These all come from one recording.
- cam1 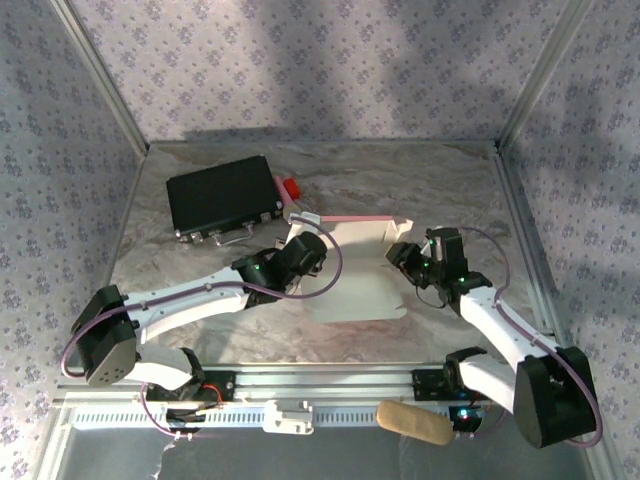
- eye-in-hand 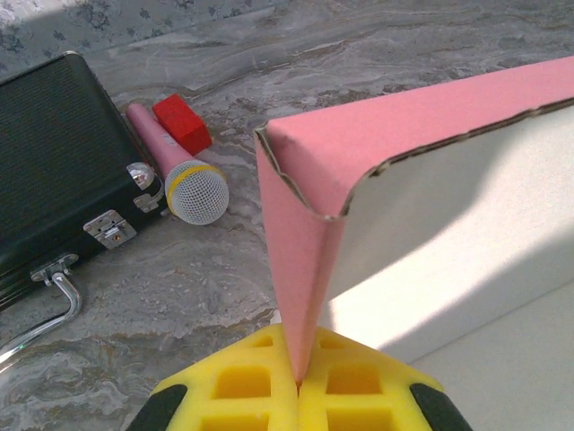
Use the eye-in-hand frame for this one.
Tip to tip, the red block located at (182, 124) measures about 68 millimetres.
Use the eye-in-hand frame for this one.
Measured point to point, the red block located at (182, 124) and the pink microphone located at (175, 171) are 75 millimetres apart.
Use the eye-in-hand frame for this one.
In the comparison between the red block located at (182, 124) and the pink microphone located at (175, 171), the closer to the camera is the pink microphone.
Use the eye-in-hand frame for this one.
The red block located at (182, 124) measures 32 millimetres across.
